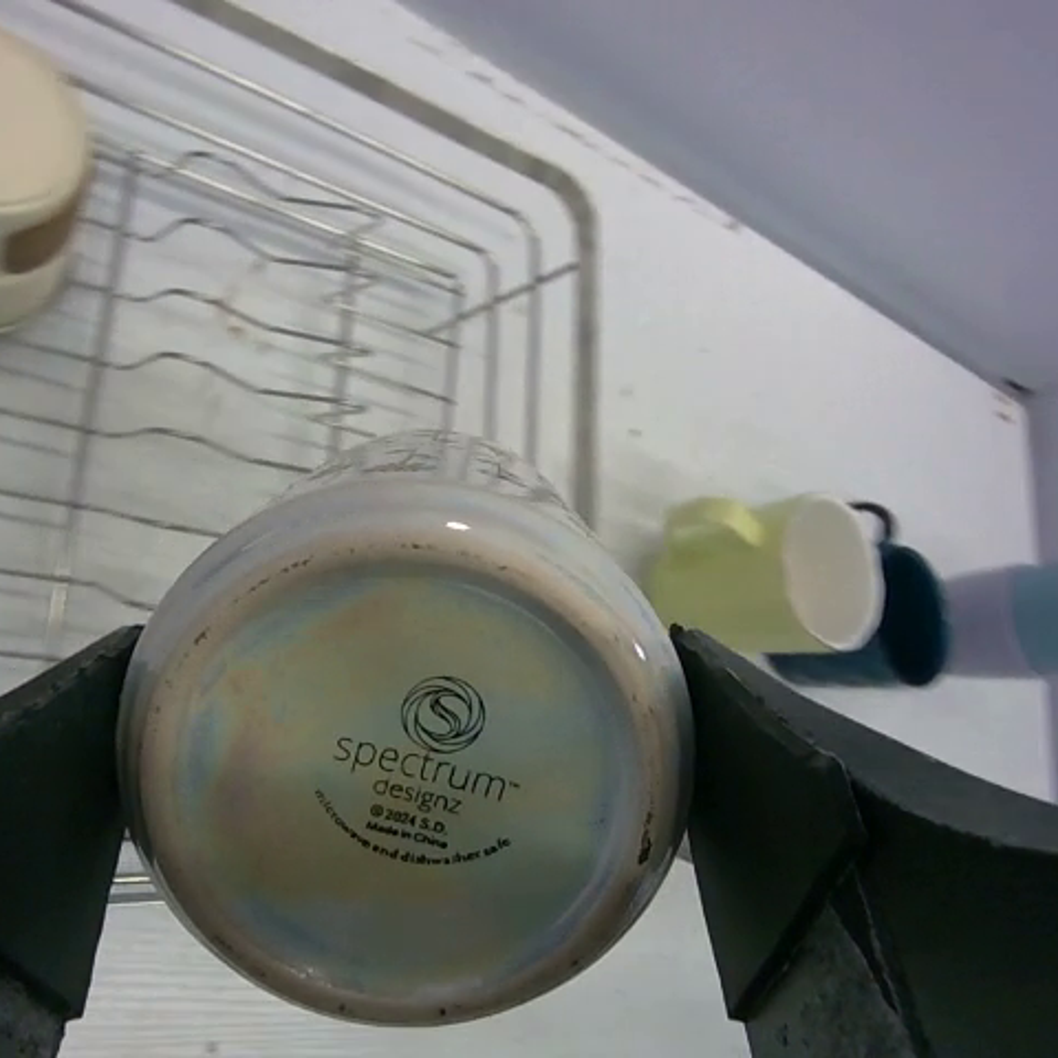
> how wide the pale yellow mug at [779, 578] is (metres)? Just the number.
0.079
> So how far away from us is the dark teal cup at [907, 651] in this picture (metres)? Just the number.
0.564
> what's the real distance the dark teal cup at [907, 651] to the pale yellow mug at [779, 578]
Answer in metres. Just the number.
0.201
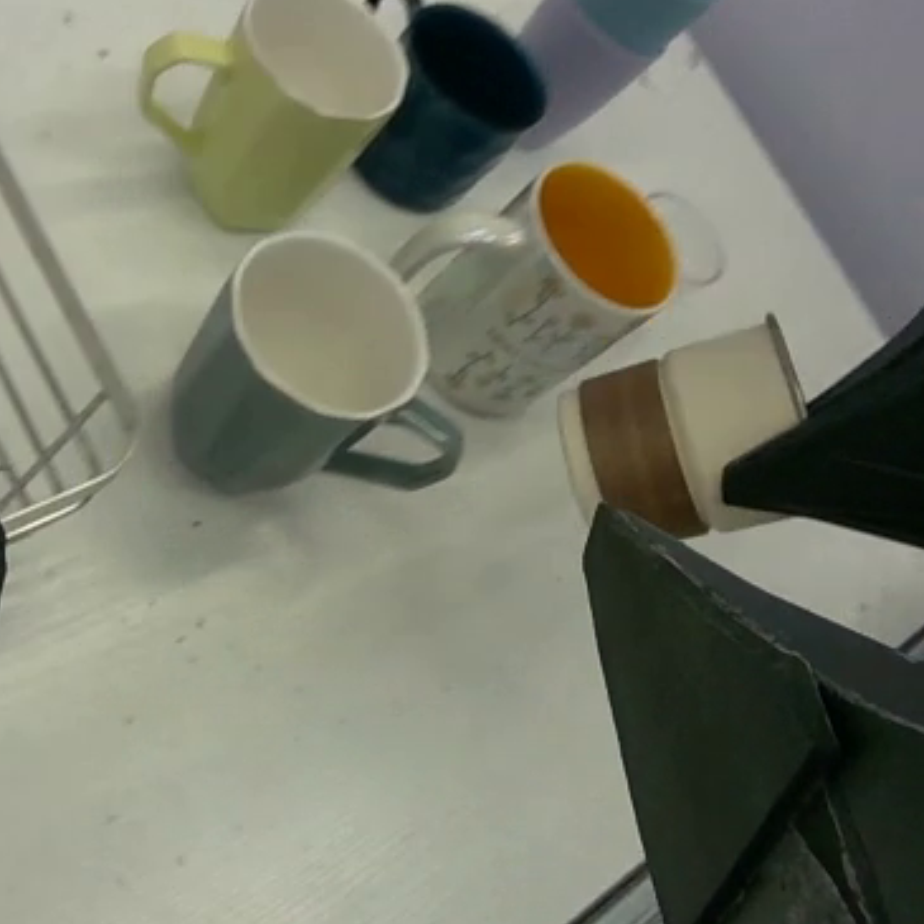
> So how far away from us is the pale yellow mug at [264, 160] in this picture (metres)? Just the number.
0.462
> what's the real distance the navy mug at [467, 77] to the grey mug at [310, 355]
Answer in metres. Just the number.
0.254
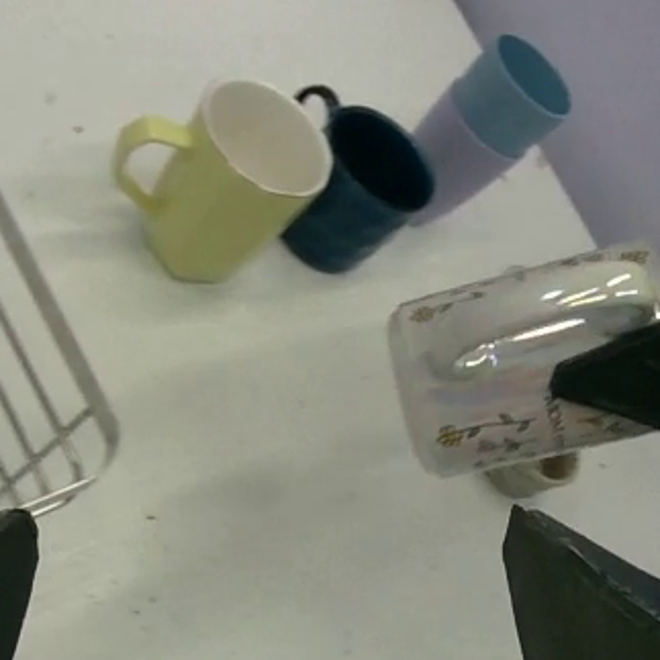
> So how far away from us is the navy mug at [372, 154] in this picture (metres)? Just the number.
0.585
> what's the real distance the pale yellow mug at [209, 219] to the navy mug at [372, 154]
Answer in metres. Just the number.
0.184
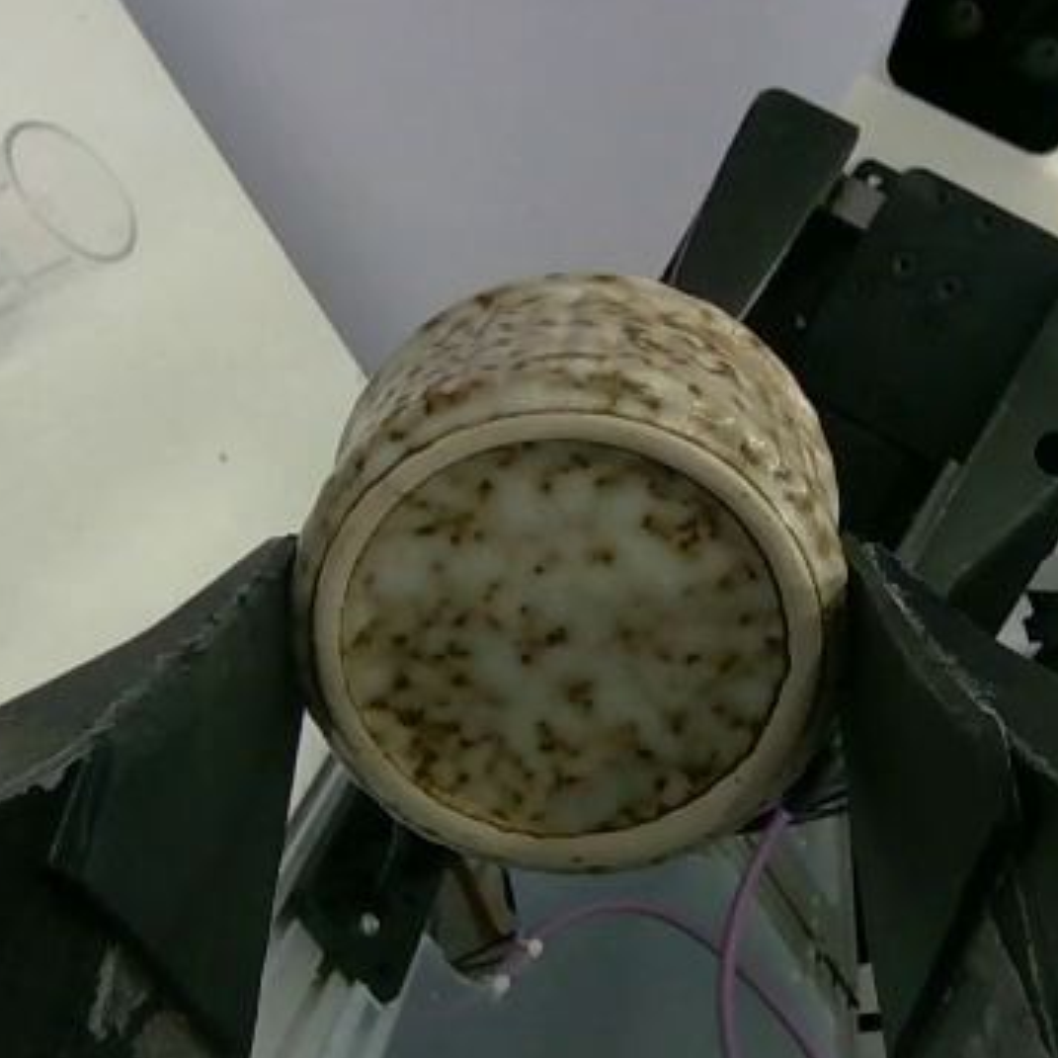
> So how far away from us is the speckled cup at [573, 573] in this picture (metres)? Just the number.
0.127
